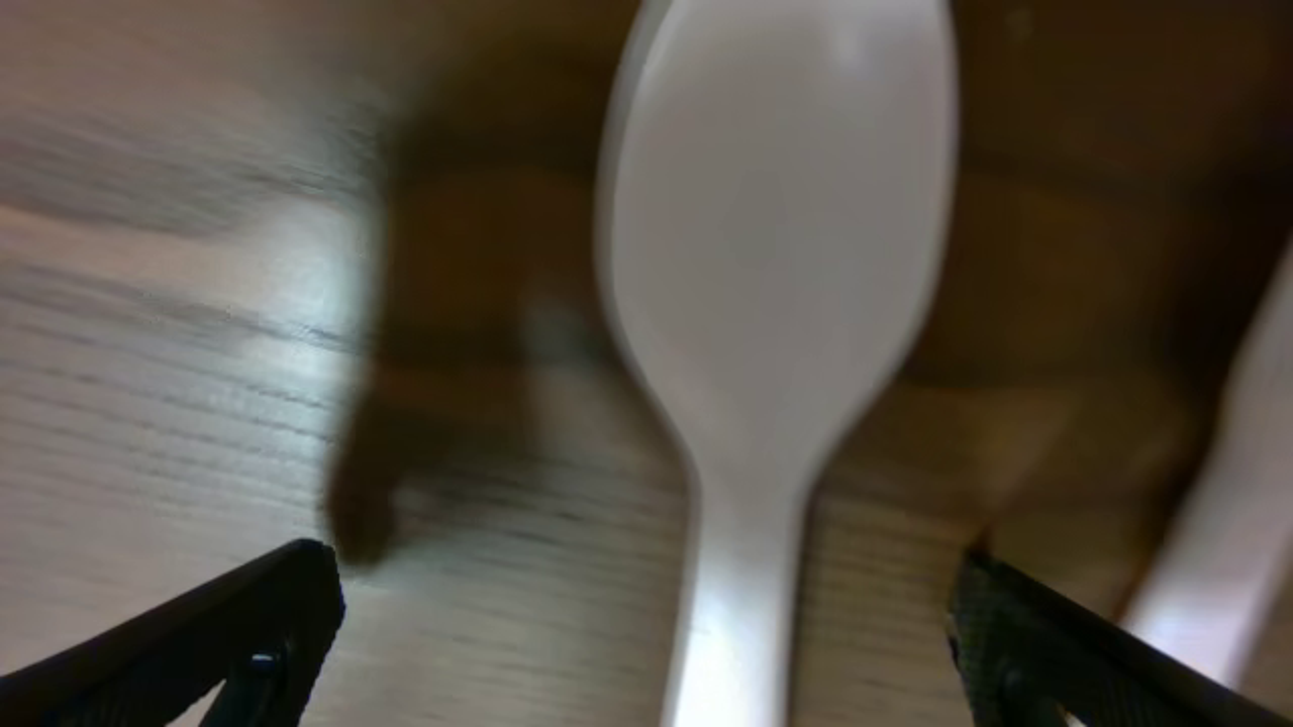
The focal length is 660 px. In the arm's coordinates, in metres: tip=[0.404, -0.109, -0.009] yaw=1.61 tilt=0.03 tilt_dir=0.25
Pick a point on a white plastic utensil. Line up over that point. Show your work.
White plastic utensil: at (774, 190)
Where the gripper would land: (639, 579)
Error right in the image ≈ 0.014 m
Error up in the image ≈ 0.059 m
Image right, in the arm's axes = (cos(yaw), sin(yaw)) = (cos(1.61), sin(1.61)) = (-0.039, 0.999)
Image up, in the arm's axes = (-sin(yaw), cos(yaw)) = (-0.999, -0.039)
Move = error right · image right + error up · image up = 0.014 · (-0.039, 0.999) + 0.059 · (-0.999, -0.039) = (-0.059, 0.012) m
Target = tip + move = (0.404, -0.109) + (-0.059, 0.012) = (0.345, -0.097) m
Distance to move = √((-0.059)² + 0.012²) = 0.060 m
Lined up before moving (within 0.02 m)? 0.060 ≥ 0.02, so no
